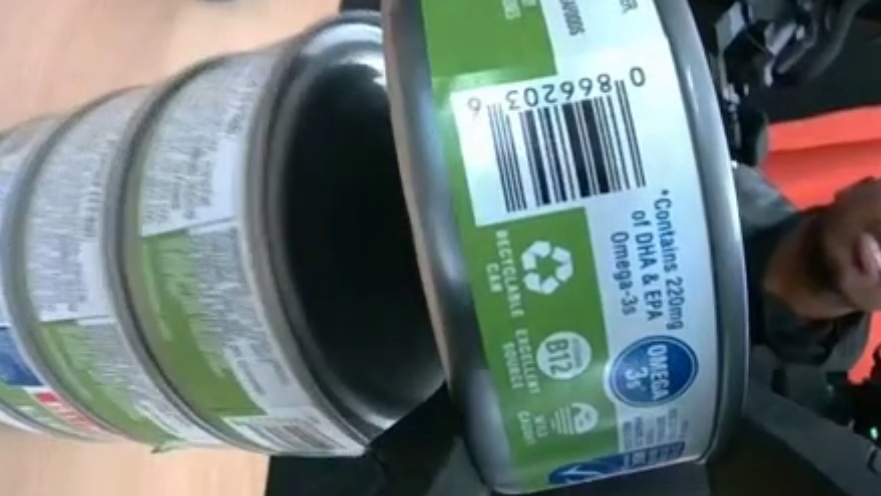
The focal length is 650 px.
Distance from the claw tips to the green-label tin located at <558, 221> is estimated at 1.8 inches.
